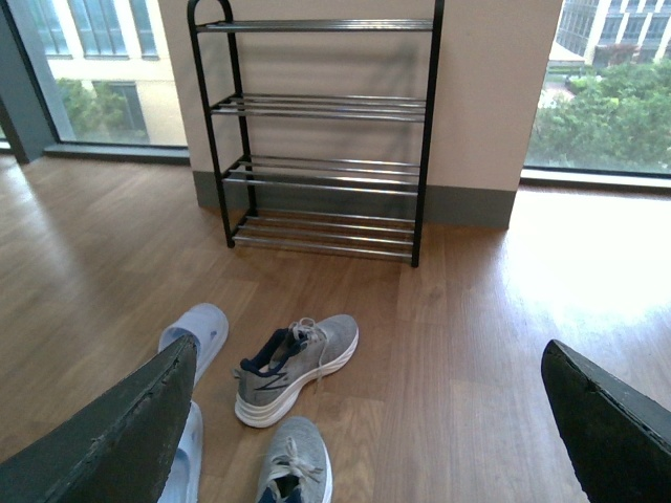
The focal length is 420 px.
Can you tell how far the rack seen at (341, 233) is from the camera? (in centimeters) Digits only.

115.3

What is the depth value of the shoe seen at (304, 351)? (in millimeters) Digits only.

684

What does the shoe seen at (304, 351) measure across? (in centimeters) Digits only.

9.3

